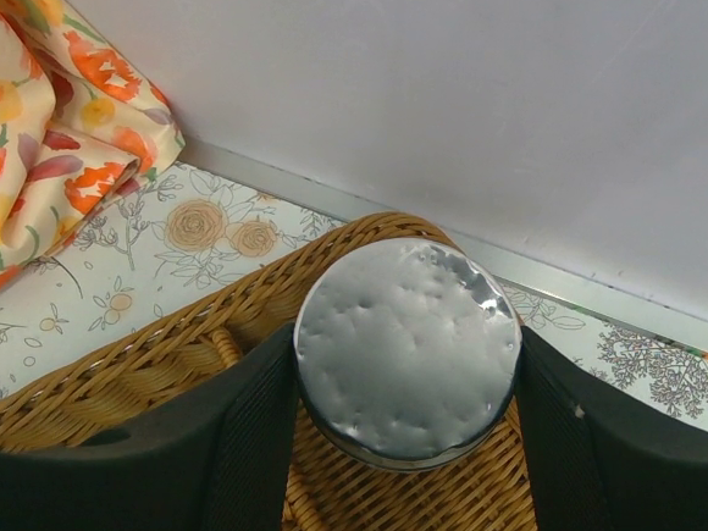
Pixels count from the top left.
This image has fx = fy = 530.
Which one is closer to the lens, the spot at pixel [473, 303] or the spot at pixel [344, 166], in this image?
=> spot at pixel [473, 303]
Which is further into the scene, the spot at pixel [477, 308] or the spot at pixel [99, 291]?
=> spot at pixel [99, 291]
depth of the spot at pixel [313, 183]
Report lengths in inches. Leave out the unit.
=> 14.7
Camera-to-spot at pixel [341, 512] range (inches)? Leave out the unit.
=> 10.5
